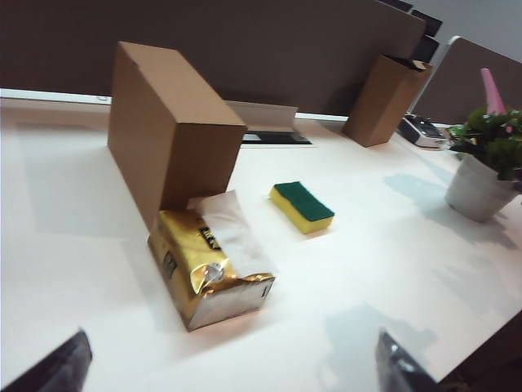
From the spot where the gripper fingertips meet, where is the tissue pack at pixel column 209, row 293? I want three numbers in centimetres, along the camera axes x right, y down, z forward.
(-5.1, 6.1, 28.5)
